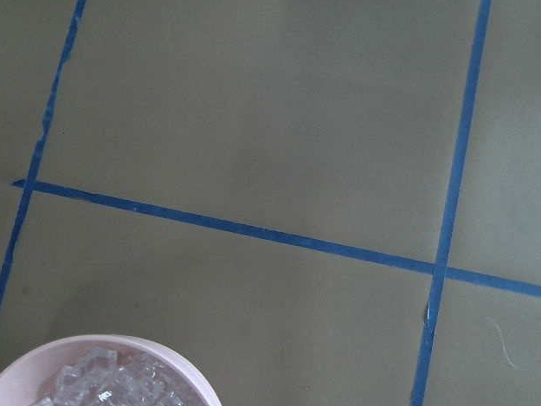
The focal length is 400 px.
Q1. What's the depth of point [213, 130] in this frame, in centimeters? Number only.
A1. 39.0

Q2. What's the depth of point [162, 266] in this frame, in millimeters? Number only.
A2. 380

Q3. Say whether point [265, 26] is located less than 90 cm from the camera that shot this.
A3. yep

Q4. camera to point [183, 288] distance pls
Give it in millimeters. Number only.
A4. 375

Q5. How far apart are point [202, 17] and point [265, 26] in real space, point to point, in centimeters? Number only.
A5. 6.6

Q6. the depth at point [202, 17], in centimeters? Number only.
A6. 40.5

